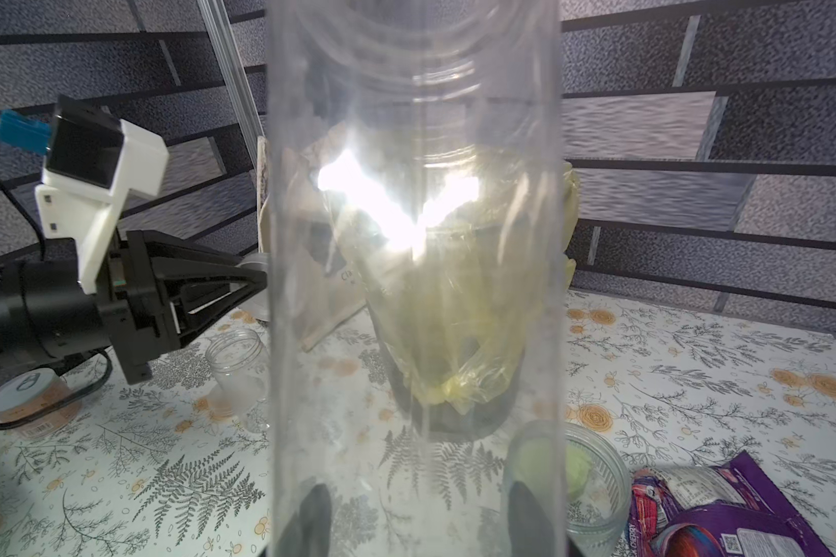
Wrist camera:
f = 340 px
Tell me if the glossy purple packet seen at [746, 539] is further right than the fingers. yep
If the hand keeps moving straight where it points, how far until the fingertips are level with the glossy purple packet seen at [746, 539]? approximately 111 mm
